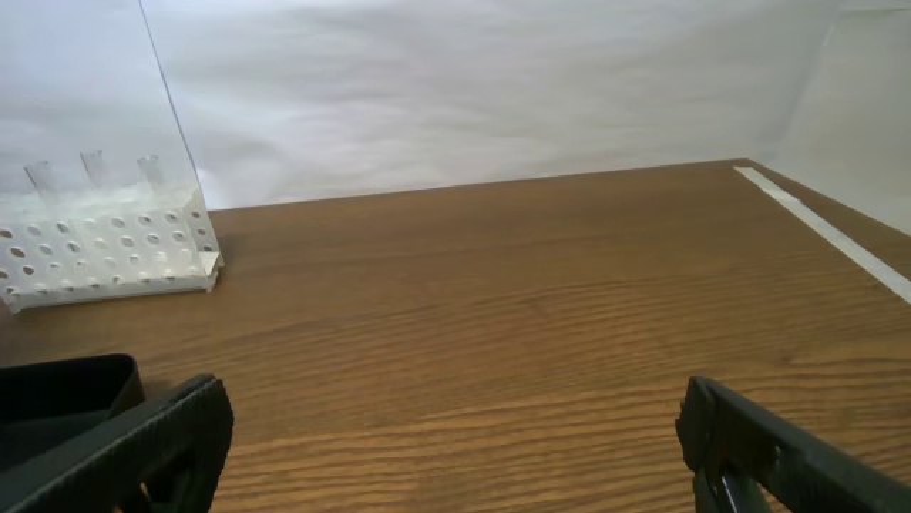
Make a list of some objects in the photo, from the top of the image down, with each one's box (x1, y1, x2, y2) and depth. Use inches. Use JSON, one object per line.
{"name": "clear plastic tube", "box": [80, 150, 112, 188], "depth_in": 21.4}
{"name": "white perforated rack", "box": [0, 182, 223, 312], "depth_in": 16.3}
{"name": "black plastic bin", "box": [0, 355, 144, 473], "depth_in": 12.2}

